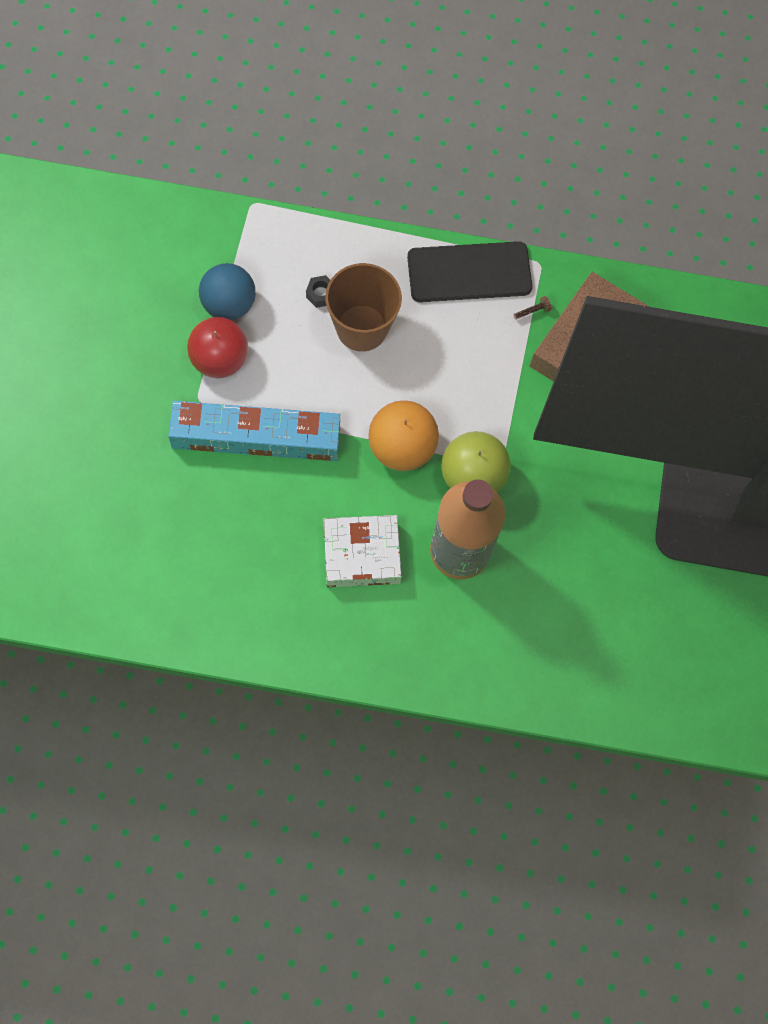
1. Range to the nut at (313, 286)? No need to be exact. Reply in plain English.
Seen from the camera, the nut at (313, 286) lies at a depth of 1.7 m.
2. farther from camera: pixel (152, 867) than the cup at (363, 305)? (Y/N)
Y
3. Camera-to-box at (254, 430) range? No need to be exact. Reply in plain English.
In this image, the depth of the box at (254, 430) is roughly 1.6 m.
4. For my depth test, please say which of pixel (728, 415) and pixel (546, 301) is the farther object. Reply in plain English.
When pixel (728, 415) and pixel (546, 301) are compared by camera distance, the farther is pixel (546, 301).
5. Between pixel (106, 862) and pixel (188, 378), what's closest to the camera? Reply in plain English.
Between pixel (106, 862) and pixel (188, 378), the one closer to the camera is pixel (188, 378).
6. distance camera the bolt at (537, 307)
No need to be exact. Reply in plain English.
The photo places the bolt at (537, 307) at a depth of 1.7 m.
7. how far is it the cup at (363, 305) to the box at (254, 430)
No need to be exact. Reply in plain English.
A straight line from the cup at (363, 305) to the box at (254, 430) would be 0.2 m long.
